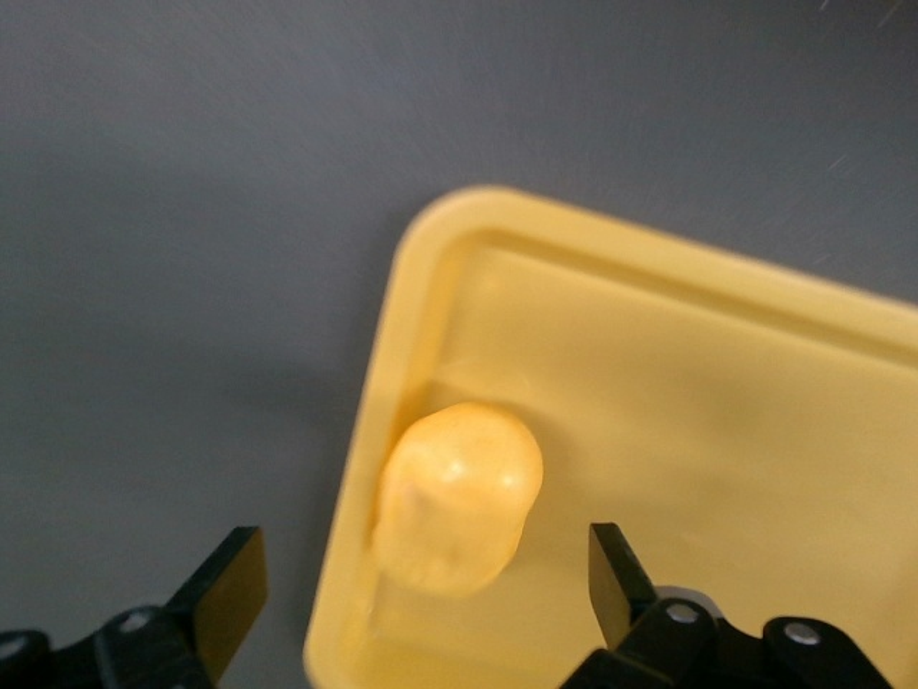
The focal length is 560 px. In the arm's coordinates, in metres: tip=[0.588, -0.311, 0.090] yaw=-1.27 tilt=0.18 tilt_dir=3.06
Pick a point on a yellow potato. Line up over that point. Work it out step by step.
Yellow potato: pixel (461, 494)
Where the gripper would land: (443, 487)
Offset right in the image ≈ 0.006 m
Offset up in the image ≈ -0.003 m
Image right, in the arm's axes = (cos(yaw), sin(yaw)) = (cos(-1.27), sin(-1.27)) = (0.296, -0.955)
Image up, in the arm's axes = (-sin(yaw), cos(yaw)) = (0.955, 0.296)
Move = offset right × image right + offset up × image up = 0.006 × (0.296, -0.955) + (-0.003) × (0.955, 0.296) = (-0.001, -0.007) m
New position = tip + move = (0.588, -0.311) + (-0.001, -0.007) = (0.587, -0.318) m
Distance to move = √((-0.001)² + (-0.007)²) = 0.007 m
Lined up already (within 0.02 m)? 0.007 < 0.02, so yes
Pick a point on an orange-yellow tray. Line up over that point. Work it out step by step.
Orange-yellow tray: pixel (689, 372)
Where the gripper would land: (443, 487)
Offset right in the image ≈ 0.102 m
Offset up in the image ≈ 0.030 m
Image right, in the arm's axes = (cos(yaw), sin(yaw)) = (cos(-1.27), sin(-1.27)) = (0.296, -0.955)
Image up, in the arm's axes = (-sin(yaw), cos(yaw)) = (0.955, 0.296)
Move = offset right × image right + offset up × image up = 0.102 × (0.296, -0.955) + 0.030 × (0.955, 0.296) = (0.059, -0.089) m
New position = tip + move = (0.588, -0.311) + (0.059, -0.089) = (0.647, -0.400) m
Distance to move = √(0.059² + (-0.089)²) = 0.107 m
Lined up already (within 0.02 m)? 0.107 ≥ 0.02, so no
